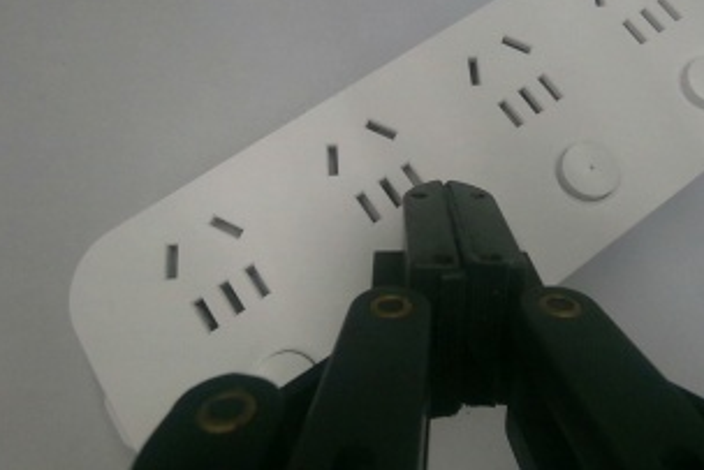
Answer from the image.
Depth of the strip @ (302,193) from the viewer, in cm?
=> 11.7 cm or so.
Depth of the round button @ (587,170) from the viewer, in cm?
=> 11.9 cm or so.
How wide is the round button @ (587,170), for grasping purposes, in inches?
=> Roughly 0.6 in.
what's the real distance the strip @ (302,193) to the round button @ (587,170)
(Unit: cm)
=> Roughly 6.7 cm in a straight line.
